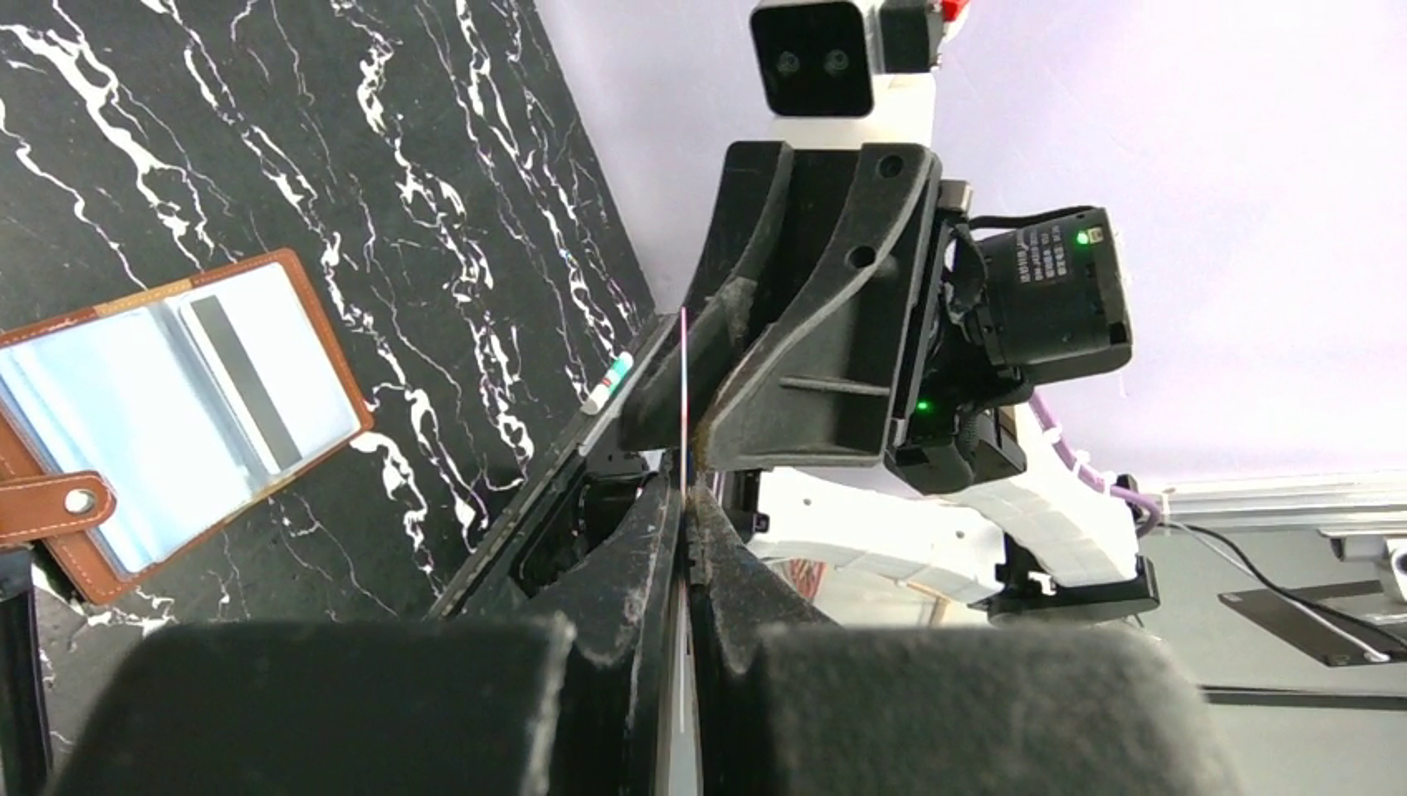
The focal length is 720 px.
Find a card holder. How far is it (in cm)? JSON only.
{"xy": [183, 397], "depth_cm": 30.3}
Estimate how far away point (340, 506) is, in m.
0.381
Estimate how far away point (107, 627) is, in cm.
27.8
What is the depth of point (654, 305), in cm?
74.9
